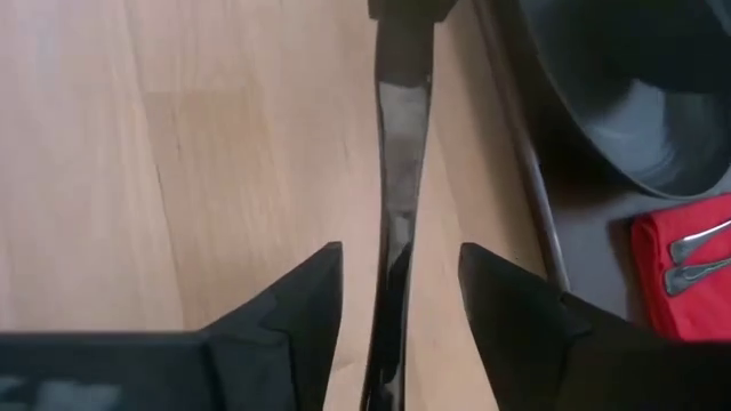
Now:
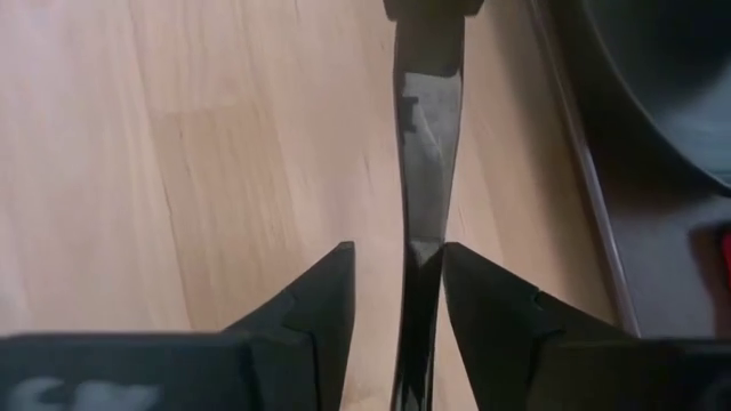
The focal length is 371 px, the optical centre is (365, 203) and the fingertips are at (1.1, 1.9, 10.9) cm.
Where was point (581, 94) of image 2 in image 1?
[527, 104]
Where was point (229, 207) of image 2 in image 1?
[220, 194]
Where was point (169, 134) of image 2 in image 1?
[164, 122]
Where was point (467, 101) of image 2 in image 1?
[433, 102]
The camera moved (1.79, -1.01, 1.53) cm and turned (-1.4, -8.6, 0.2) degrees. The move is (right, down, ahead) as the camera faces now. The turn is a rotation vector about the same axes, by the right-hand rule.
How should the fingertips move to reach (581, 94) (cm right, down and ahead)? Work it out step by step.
In image 1: (527, 104)
Lens distortion: small, but there's too little parallax to triangulate reliably
Depth by eye ~ 17.9 cm
Right of the camera ~ 10.6 cm
Down from the camera ~ -5.3 cm
From the fingertips = (right, down, depth) - fingertips = (10.6, -5.3, 17.9) - (1.1, 1.9, 10.9) = (9.5, -7.2, 7.0) cm
Between the fingers? no
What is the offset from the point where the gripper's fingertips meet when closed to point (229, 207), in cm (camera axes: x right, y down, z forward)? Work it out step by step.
In image 1: (220, 194)
Lens distortion: small
Corrected for the turn = (220, 194) rotated by (1.4, 8.6, -0.2) degrees = (281, 186)
Disparity in x = 281 - 229 = 52 px
Pixels from centre = 281 - 365 = -84 px
Depth = (focal length * move right - pixels from centre * move ahead) / disparity = (371 * 1.79 - (-84) * 1.53) / 52 = (664.09 - (-128.52)) / 52 = 792.61 / 52 = 15.2 cm
Right of the camera = (x - centre x) * depth / focal length = (229 - 365) * 15.2 / 371 = -5.6 cm
Down from the camera = (y - centre y) * depth / focal length = (207 - 203) * 15.2 / 371 = 0.2 cm
From the fingertips = (right, down, depth) - fingertips = (-5.6, 0.2, 15.2) - (1.1, 1.9, 10.9) = (-6.7, -1.7, 4.3) cm
Between the fingers? no
